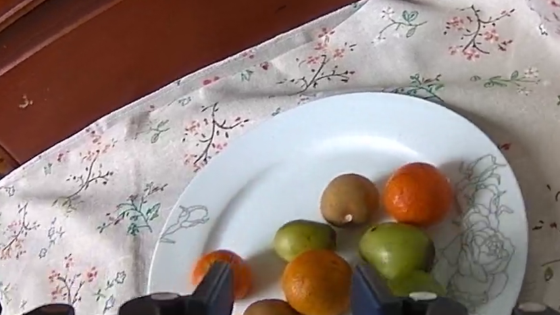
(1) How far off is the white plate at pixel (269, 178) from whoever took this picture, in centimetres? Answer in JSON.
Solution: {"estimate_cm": 30.4}
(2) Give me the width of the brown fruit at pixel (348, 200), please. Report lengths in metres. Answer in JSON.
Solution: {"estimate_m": 0.029}
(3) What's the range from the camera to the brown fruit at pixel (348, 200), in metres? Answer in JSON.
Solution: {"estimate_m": 0.247}
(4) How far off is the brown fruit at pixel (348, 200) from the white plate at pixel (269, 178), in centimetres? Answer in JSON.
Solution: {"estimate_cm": 7.1}
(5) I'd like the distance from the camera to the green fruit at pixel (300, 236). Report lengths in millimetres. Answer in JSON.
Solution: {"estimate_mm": 243}
